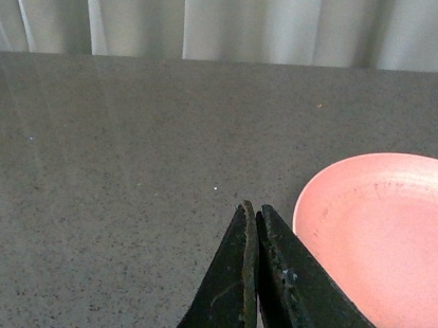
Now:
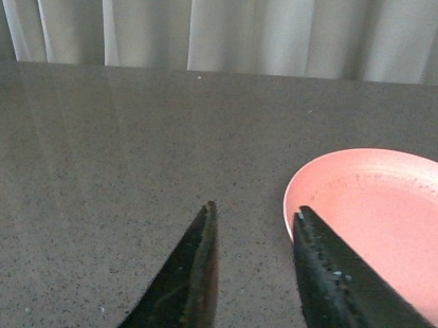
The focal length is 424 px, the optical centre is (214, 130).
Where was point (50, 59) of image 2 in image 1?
[31, 47]
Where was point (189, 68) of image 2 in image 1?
[185, 56]
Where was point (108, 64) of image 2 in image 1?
[95, 52]
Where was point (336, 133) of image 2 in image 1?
[350, 132]
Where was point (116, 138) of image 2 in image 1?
[102, 140]
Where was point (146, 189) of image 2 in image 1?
[134, 203]
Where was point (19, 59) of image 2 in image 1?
out of view
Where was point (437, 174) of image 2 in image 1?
out of view
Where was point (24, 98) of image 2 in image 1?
[2, 94]
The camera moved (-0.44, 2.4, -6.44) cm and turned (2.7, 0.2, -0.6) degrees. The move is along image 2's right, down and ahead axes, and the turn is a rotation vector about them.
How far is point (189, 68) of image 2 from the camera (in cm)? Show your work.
In image 1: (185, 56)
Lens distortion: small
Corrected for the turn = (185, 56) rotated by (-2.7, -0.2, 0.6) degrees = (184, 76)
Shift in y = 76 − 68 = 8 px, too small to triangulate
Depth by eye ≈ 75.6 cm
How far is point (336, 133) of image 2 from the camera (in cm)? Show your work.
In image 1: (350, 132)
Lens distortion: small
Corrected for the turn = (350, 132) rotated by (-2.7, -0.2, 0.6) degrees = (348, 153)
Shift in y = 153 − 133 = 20 px
Pixels from centre = 153 − 130 = 23 px
Depth = (focal length × move down − pixels from centre × move ahead) ÷ shift = (424 × 2.4 − 23 × (-6.44)) ÷ 20 = (1017.6 − (-148.12)) ÷ 20 = 1165.72 ÷ 20 = 58.3 cm
